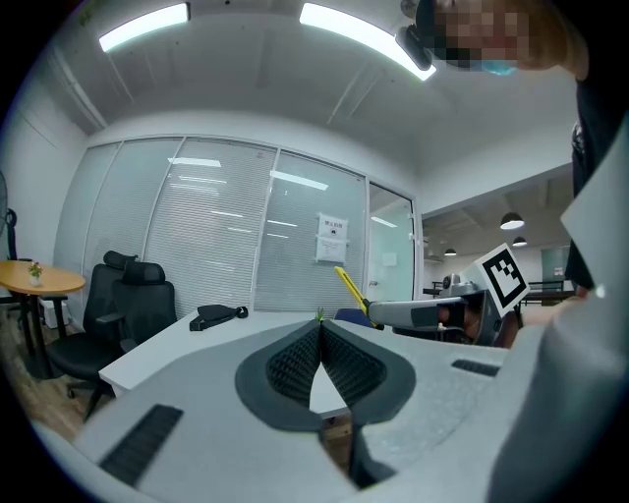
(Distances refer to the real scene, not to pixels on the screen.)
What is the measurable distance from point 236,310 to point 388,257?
1700mm

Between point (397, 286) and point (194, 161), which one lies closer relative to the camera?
point (194, 161)

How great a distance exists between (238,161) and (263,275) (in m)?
1.128

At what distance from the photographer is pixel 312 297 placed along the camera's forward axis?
1324 millimetres

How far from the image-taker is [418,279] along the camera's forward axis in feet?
5.891

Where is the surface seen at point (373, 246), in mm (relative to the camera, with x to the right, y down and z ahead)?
(669, -42, 1649)

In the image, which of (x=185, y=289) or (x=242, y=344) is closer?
(x=242, y=344)

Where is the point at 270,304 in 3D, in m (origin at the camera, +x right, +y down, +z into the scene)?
(-0.390, 0.468, 1.203)

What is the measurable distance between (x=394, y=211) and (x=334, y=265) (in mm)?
1206

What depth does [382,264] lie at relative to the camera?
5.499 feet

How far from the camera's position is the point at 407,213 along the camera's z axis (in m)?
1.960

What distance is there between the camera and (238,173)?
3.996 ft

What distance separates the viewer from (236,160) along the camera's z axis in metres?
1.221

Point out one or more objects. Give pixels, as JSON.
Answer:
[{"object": "knife", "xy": [351, 290]}]

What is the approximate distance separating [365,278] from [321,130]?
1866 millimetres

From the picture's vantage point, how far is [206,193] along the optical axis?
110.7 cm

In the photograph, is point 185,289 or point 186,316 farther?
point 185,289

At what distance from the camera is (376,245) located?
1.670 m
